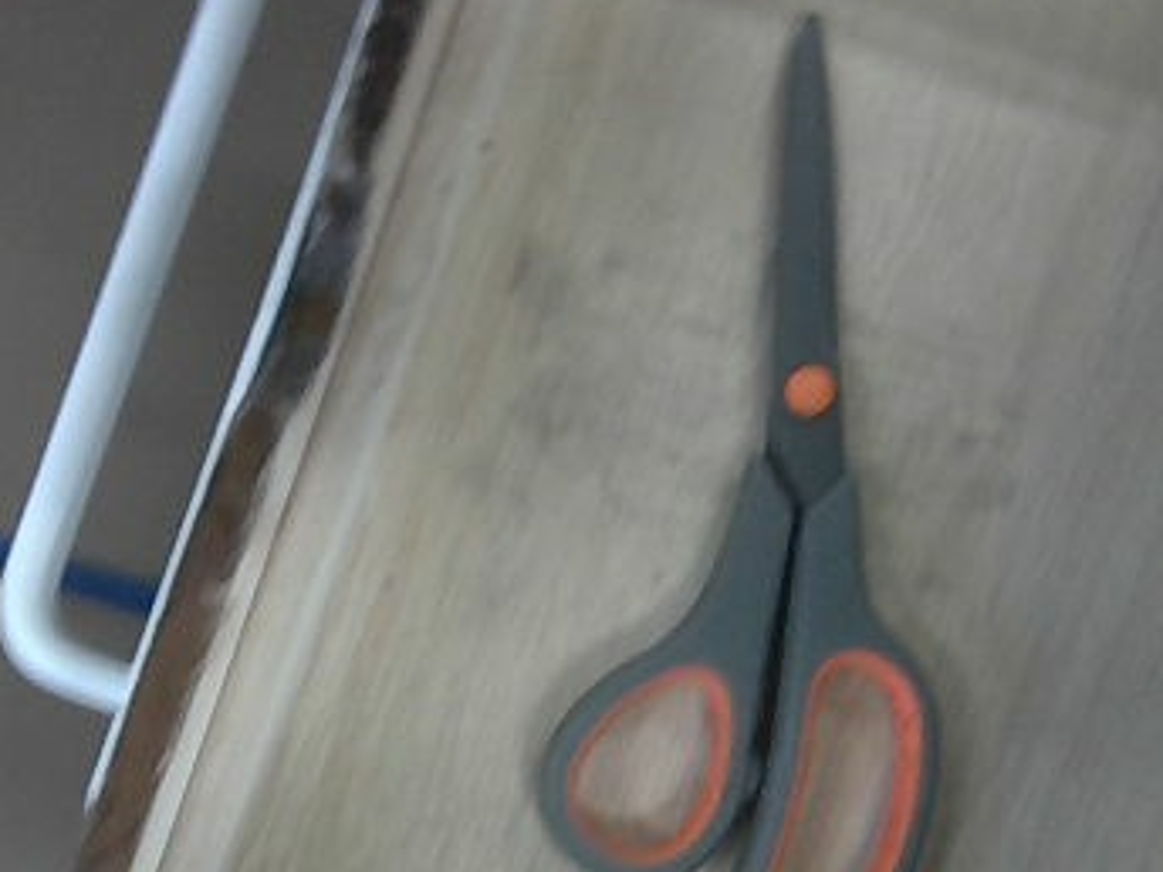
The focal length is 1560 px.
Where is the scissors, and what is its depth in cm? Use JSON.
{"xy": [786, 708], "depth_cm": 31.2}
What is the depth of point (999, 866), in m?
0.32
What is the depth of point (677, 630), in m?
0.31
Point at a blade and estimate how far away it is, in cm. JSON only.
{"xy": [806, 285], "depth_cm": 31.9}
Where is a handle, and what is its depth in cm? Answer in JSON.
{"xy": [853, 748], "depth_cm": 31.4}
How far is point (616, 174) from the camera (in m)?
0.32
